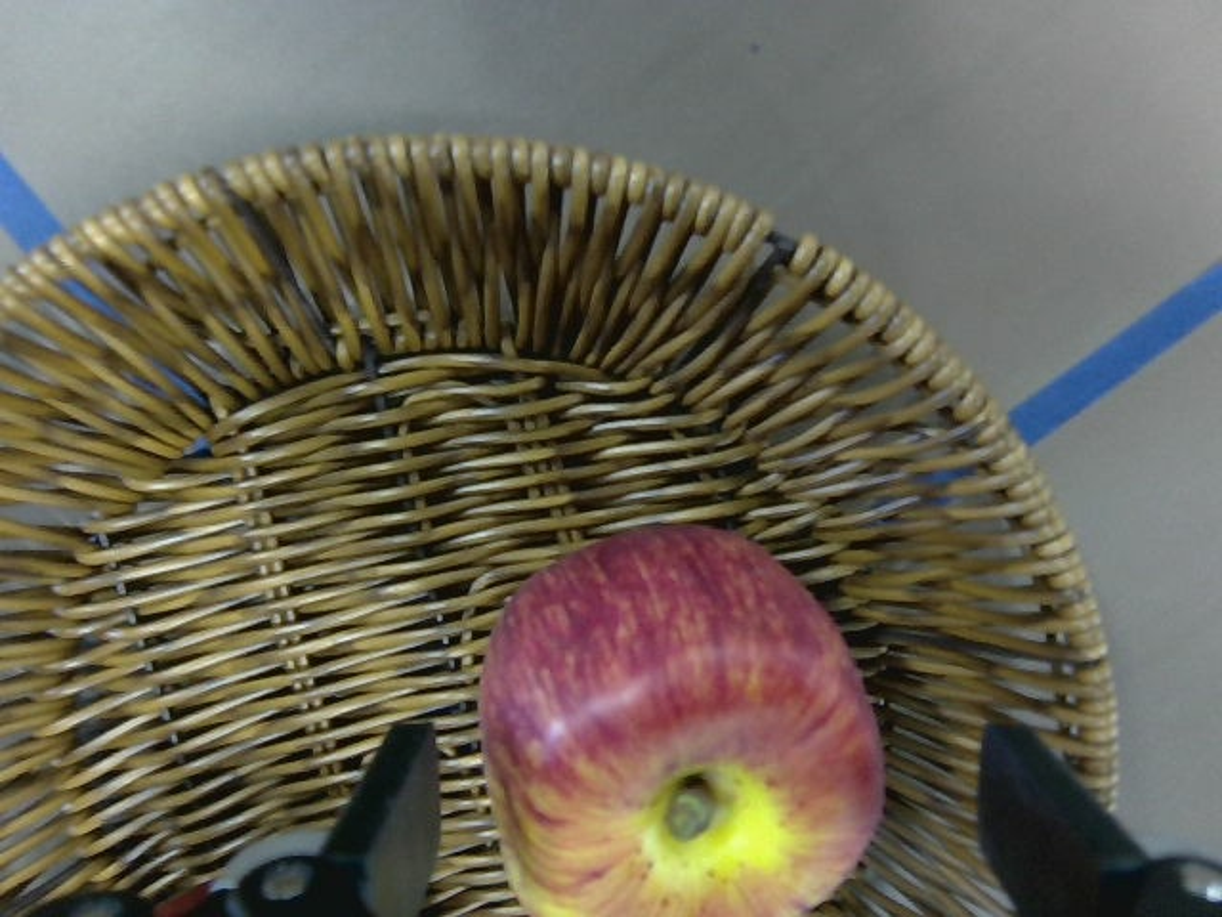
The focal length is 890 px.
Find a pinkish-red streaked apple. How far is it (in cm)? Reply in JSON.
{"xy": [676, 747], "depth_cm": 13.1}
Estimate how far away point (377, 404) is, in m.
0.19
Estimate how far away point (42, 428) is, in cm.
16.2
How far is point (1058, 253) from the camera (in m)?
0.19
